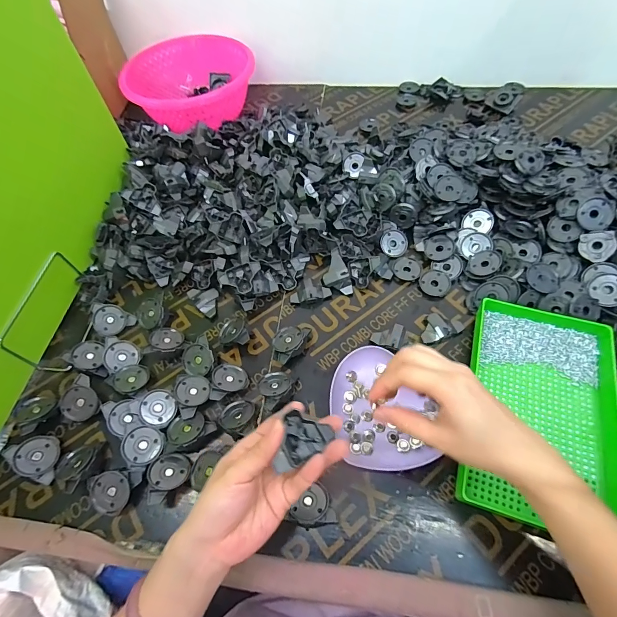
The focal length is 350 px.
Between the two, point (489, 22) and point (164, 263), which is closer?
point (164, 263)

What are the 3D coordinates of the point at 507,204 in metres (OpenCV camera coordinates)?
(0.289, -0.151, 0.509)

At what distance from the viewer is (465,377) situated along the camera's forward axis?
0.877ft

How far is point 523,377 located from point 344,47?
2.416 feet

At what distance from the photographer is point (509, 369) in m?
0.430

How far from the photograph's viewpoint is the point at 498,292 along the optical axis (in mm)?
469

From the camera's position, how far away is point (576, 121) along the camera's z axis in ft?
2.194

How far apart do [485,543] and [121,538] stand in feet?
1.233

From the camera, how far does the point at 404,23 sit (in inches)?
27.04

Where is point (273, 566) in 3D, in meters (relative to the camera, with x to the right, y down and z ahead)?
(-0.035, 0.258, 0.350)

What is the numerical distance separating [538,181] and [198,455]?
0.581 metres

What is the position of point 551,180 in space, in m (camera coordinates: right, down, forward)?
(0.342, -0.180, 0.493)

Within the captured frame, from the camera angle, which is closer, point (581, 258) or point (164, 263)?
point (581, 258)

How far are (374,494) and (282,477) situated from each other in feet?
0.436

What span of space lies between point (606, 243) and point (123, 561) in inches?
26.52

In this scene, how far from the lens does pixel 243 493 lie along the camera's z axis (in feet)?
0.924

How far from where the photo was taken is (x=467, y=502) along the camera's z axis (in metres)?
0.369

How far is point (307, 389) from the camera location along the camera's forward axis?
1.472 ft

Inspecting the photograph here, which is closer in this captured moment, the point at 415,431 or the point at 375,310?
the point at 415,431

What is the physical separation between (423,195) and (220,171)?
0.347 metres

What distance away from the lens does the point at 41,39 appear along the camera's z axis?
0.326 m

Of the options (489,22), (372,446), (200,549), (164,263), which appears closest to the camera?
(200,549)

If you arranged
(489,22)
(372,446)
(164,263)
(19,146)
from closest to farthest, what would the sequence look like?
(19,146), (372,446), (164,263), (489,22)
